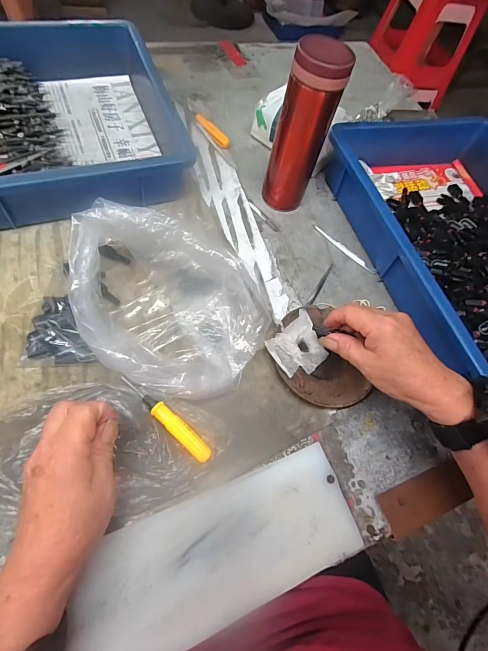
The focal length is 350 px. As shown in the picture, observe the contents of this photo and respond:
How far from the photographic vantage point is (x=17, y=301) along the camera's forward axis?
0.37m

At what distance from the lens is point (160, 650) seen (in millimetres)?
256

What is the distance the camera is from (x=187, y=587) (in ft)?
0.91

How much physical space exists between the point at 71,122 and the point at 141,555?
53.7 cm

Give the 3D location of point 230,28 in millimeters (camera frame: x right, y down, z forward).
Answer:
(-79, -1776, 2107)

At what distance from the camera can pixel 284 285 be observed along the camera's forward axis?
1.441ft

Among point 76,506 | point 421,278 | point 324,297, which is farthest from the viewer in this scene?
point 324,297

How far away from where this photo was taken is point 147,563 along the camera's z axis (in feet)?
0.92

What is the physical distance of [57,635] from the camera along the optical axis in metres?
0.22

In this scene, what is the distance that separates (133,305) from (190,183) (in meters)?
0.21

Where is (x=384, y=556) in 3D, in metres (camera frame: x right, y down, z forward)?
(0.359, 0.589, 0.898)

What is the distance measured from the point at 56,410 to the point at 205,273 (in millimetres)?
193

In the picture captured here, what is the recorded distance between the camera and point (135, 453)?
1.041 feet

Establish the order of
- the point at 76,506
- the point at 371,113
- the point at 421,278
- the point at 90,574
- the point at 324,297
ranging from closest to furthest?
the point at 76,506
the point at 90,574
the point at 421,278
the point at 324,297
the point at 371,113

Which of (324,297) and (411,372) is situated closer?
(411,372)

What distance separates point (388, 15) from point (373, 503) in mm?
2304

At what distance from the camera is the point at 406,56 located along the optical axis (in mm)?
1622

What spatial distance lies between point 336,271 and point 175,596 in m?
0.38

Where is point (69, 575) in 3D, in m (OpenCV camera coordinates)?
(-0.112, 0.160, 0.225)

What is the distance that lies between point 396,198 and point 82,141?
0.46 meters

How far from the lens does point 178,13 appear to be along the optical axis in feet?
5.88

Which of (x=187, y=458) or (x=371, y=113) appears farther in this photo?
(x=371, y=113)

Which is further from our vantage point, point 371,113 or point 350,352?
point 371,113
